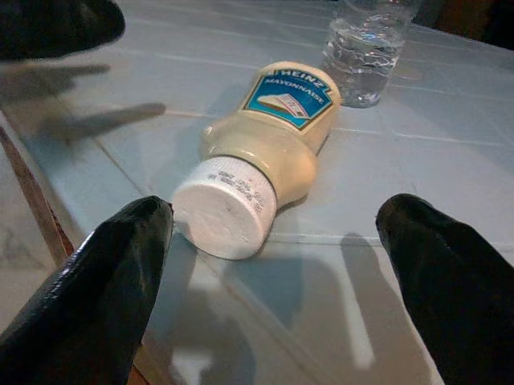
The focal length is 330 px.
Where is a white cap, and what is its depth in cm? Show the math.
Pixel: (226, 202)
Edge pixels: (189, 175), (264, 239)
Size in pixels = sqrt((264 - 189)^2 + (239 - 175)^2) = 99 px
True size: about 3.6 cm
Depth = focal length * true size / size in pixels = 330 * 3.6 / 99 = 12.0 cm
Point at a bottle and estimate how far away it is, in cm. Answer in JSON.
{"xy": [258, 168], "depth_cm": 12.7}
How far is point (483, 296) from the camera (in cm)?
6.2
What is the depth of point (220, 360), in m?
0.109
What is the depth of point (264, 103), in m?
0.169
